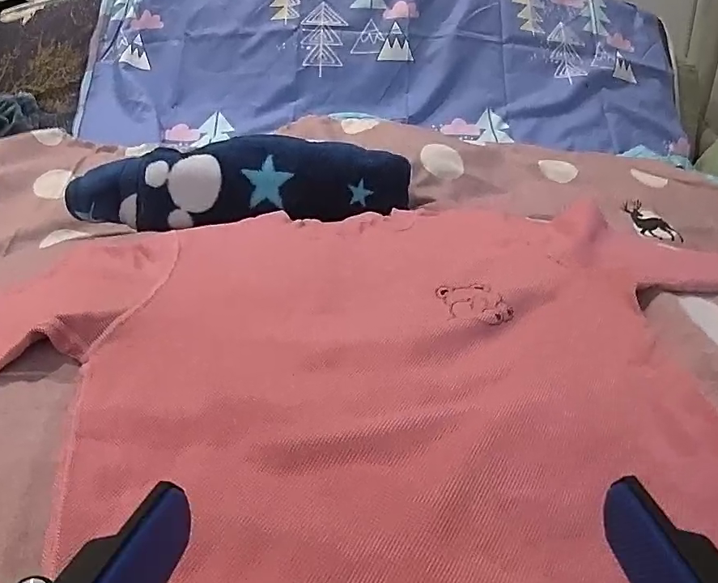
1. Kindly provide the distance between the spot at pixel (698, 31) and the spot at pixel (254, 202). In inches, please. Number only.
64.5
2. Can you tell how far the spot at pixel (29, 427) is from the camera (inches)? Number only.
9.0
3. How much greater is the camera distance to the spot at pixel (668, 197) than to the spot at pixel (597, 242) (inches)? Number only.
11.6
4. camera-to-spot at pixel (698, 31) minus camera-to-spot at pixel (378, 308) (inches)? Number only.
35.1
